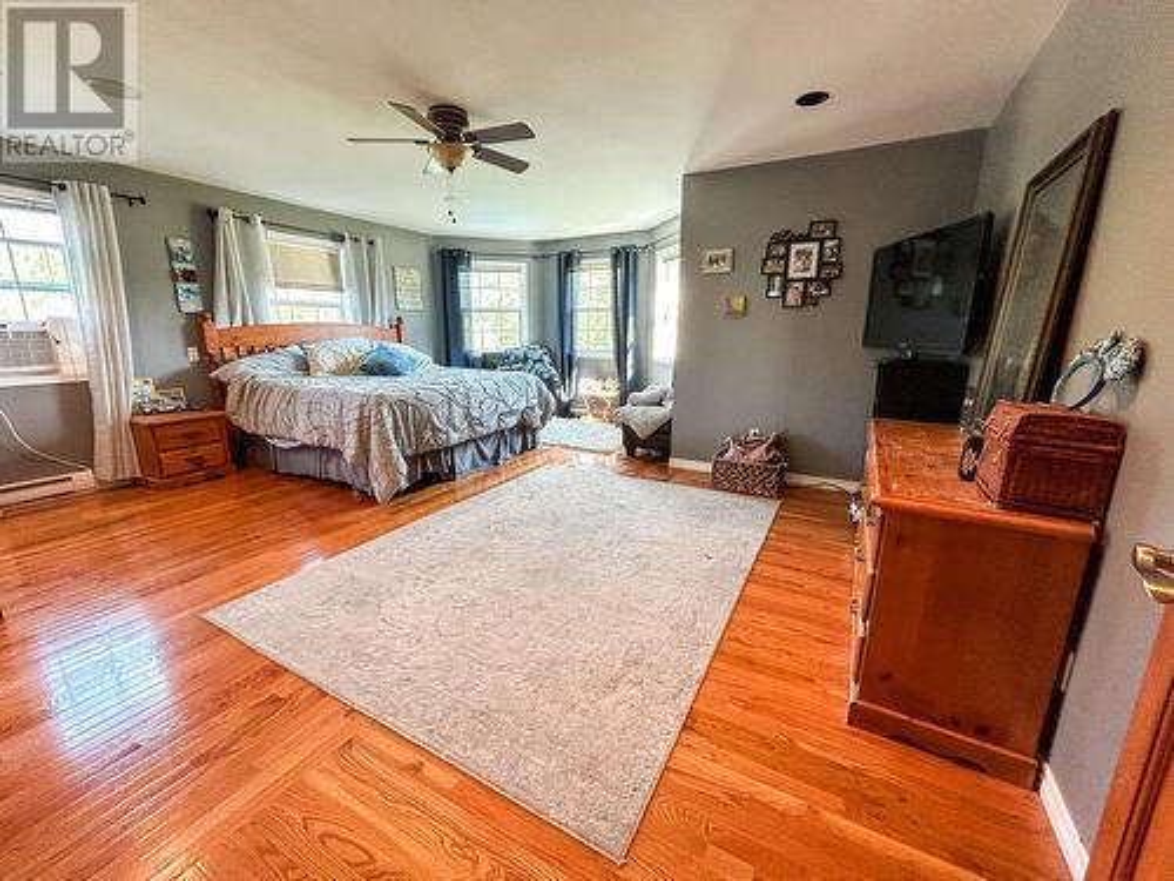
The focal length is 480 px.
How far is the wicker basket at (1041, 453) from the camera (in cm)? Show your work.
Endpoints: (981, 447), (1119, 469)
Real size ≈ 33.5 cm
Size in the image = √((1119 − 981)² + (469 − 447)²) = 140 px
Distance from the camera = focal length × real size / size in the image = 480 × 33.5 / 140 = 114.9 cm
